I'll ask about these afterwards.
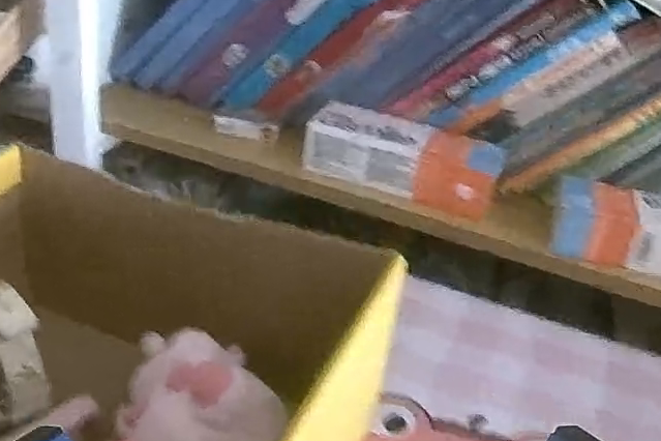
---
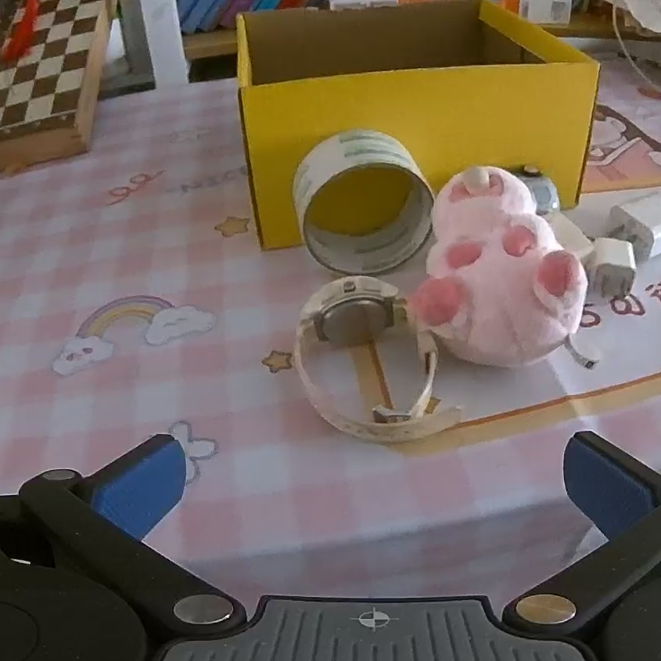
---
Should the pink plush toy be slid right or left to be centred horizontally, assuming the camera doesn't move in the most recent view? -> left
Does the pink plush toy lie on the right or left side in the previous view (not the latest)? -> left
